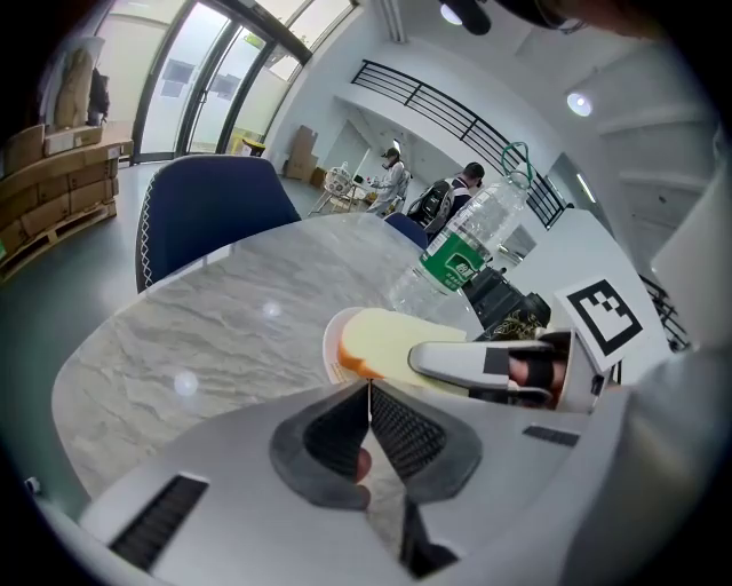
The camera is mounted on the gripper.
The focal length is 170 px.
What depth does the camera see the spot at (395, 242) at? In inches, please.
27.0
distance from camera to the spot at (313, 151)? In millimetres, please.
3653
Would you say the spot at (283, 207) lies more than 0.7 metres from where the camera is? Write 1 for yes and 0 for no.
0
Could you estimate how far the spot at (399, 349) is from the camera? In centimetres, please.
14.7
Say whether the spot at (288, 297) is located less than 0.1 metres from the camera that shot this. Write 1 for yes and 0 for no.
0
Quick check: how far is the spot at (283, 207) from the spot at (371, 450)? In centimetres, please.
42.0
